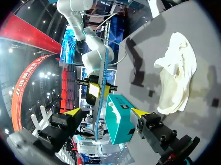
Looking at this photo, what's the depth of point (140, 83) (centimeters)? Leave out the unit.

47.3

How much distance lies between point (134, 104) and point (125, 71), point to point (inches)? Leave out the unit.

13.0

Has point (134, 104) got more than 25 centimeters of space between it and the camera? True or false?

True

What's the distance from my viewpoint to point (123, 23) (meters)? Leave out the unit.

2.146

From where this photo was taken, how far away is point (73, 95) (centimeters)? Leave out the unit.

541.7

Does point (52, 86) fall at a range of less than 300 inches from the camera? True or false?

True

